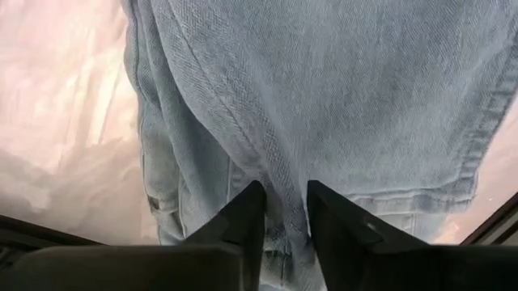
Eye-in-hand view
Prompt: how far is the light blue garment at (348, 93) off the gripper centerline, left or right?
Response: 44 millimeters right

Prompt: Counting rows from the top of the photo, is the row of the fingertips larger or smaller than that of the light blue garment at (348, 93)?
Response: larger

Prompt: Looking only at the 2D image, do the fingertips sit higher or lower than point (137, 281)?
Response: higher

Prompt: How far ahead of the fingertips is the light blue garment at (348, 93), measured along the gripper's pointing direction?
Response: 67 millimeters

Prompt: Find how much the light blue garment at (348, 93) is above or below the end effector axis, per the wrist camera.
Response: 32 millimeters up

